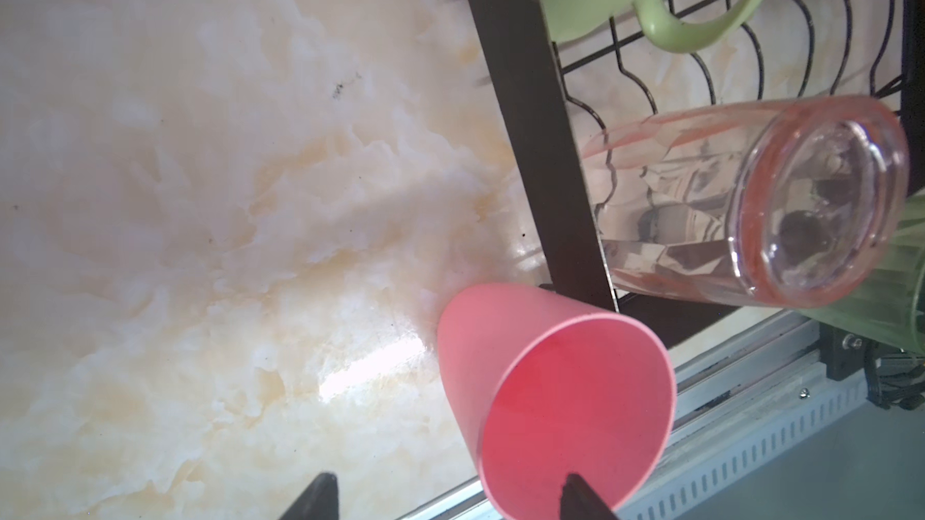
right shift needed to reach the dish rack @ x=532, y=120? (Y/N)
Y
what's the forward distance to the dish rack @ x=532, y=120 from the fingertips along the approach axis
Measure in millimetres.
98 mm
